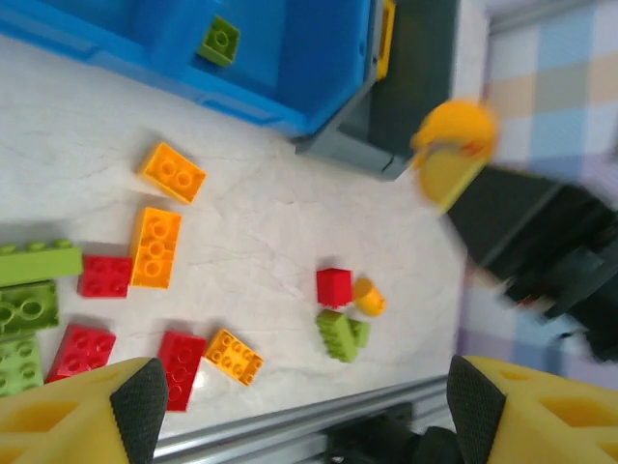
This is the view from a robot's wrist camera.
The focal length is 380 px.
Q1. need to line the fingers up with the red cube seen at (333, 280), which way, left or right?
A) left
B) right
A1. B) right

Q2. The smaller lime brick seen at (333, 324) right of the gripper?
A) No
B) Yes
A2. B) Yes

Q3. Quick check: fingertips to the red cube seen at (333, 280), along the approach axis, how far?
A) 58.0 centimetres
B) 30.3 centimetres
C) 15.8 centimetres
D) 8.2 centimetres
A3. B) 30.3 centimetres

Q4. Report the horizontal and vertical correction that brings the gripper in line with the blue bin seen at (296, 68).
A) 0.6 centimetres left, 5.5 centimetres down
B) 0.6 centimetres left, 5.5 centimetres up
A4. B) 0.6 centimetres left, 5.5 centimetres up

Q5. Please report the distance between the fingertips and the yellow cylinder seen at (370, 300).
A) 40.8 centimetres
B) 66.5 centimetres
A5. A) 40.8 centimetres

Q6. What's the along-axis gap between the gripper tips and the smaller lime brick seen at (333, 324)?
A) 13.7 centimetres
B) 6.7 centimetres
C) 28.3 centimetres
A6. C) 28.3 centimetres

